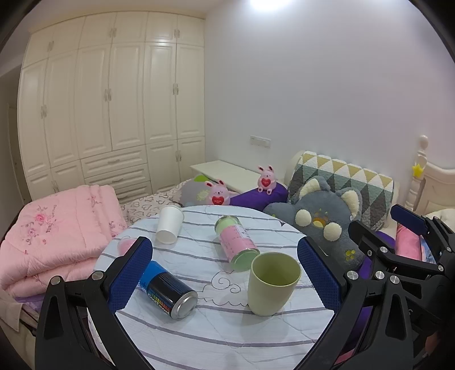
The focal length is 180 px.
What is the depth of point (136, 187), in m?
1.882
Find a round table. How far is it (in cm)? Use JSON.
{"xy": [216, 336], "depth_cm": 20.3}
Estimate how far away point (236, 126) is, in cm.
172.9
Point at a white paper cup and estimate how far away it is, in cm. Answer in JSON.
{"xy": [170, 223], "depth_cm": 41.7}
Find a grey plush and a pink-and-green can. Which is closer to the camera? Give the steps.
Grey plush: at (321, 222), depth ≈ 76.4 cm
Pink-and-green can: at (237, 242), depth ≈ 34.6 cm
Depths: 34.6 < 76.4
Answer: pink-and-green can
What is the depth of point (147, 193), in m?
1.989
